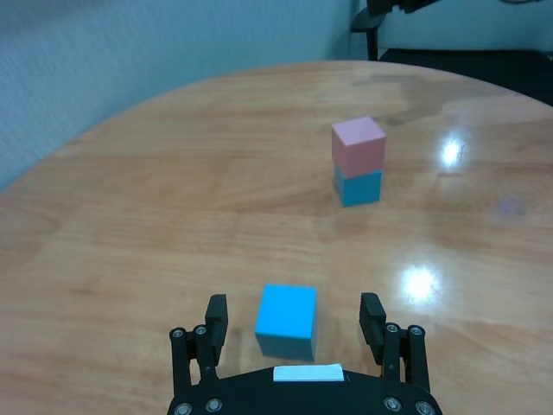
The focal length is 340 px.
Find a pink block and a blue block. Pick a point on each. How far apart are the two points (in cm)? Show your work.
Pink block: pixel (358, 138), depth ≈ 23.5 cm
Blue block: pixel (287, 316), depth ≈ 17.9 cm
Offset in the image plane ≈ 11.7 cm
Depth offset = 23.5 - 17.9 = 5.6 cm
Straight-line distance = √(offset in the image plane² + depth offset²) = √(11.7² + 5.6²) = 13.0 cm
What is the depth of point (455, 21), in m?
1.126
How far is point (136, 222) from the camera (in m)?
0.296
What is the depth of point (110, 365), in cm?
20.5
